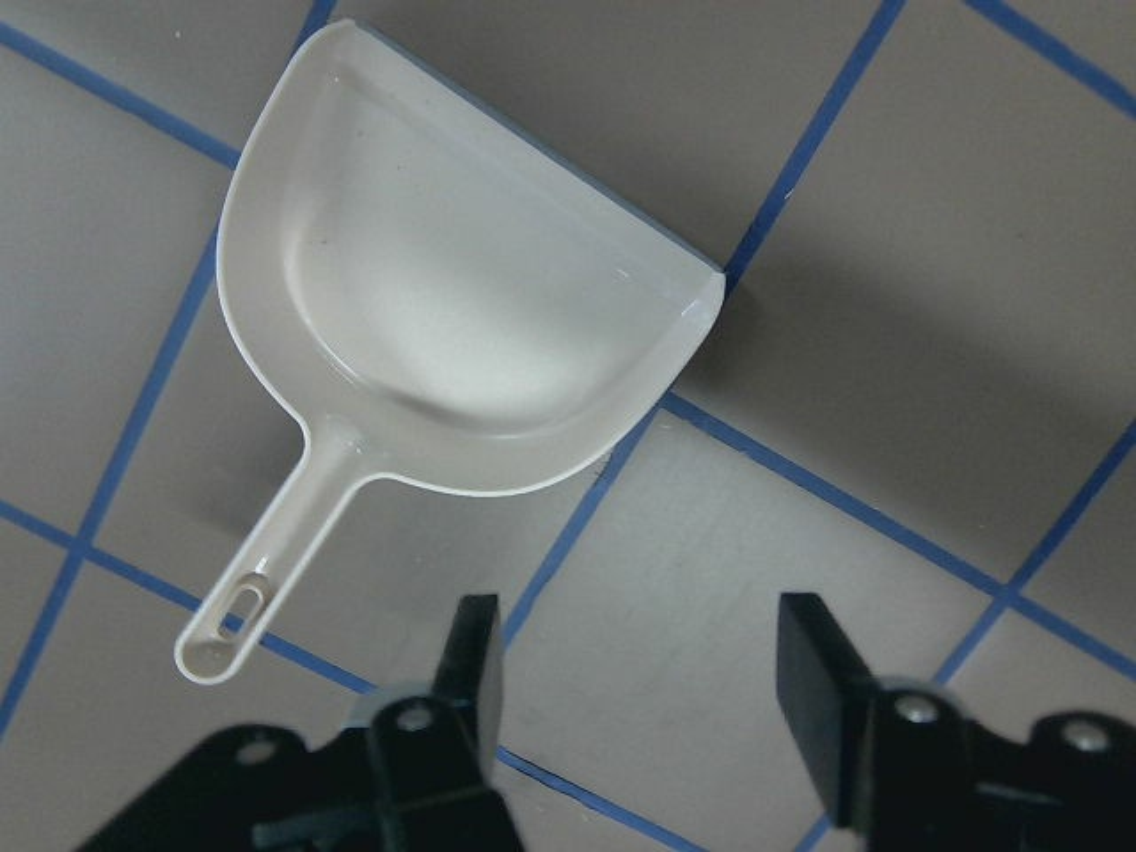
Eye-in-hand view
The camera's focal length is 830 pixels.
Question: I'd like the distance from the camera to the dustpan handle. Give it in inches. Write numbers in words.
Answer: fifteen inches

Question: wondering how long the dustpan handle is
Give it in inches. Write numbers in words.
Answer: five inches

